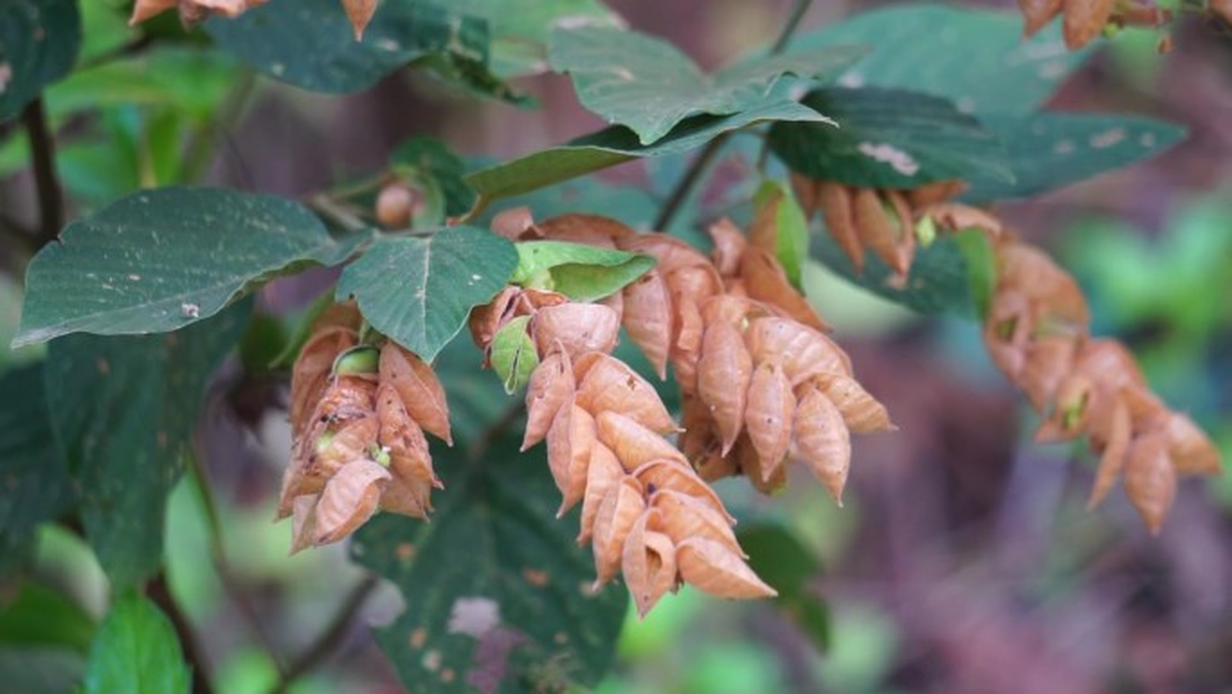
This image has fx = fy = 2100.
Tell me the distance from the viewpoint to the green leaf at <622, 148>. Approximately 16.7 in.
